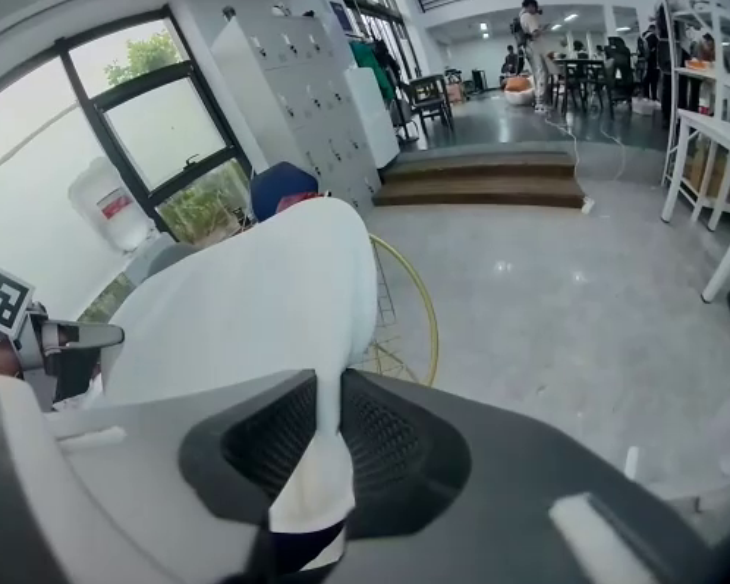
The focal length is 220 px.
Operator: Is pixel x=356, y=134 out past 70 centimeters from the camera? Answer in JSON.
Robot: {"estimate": true}
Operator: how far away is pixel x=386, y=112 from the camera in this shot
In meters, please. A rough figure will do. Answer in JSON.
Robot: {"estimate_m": 1.92}
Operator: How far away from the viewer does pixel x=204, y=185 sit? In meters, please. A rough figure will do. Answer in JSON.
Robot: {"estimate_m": 1.39}
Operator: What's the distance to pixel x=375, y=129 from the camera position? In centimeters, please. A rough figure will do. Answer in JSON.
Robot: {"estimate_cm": 185}
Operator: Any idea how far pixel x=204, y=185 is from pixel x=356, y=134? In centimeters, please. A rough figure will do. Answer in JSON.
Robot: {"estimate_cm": 141}
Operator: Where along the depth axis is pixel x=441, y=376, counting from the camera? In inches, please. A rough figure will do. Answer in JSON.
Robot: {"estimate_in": 35}
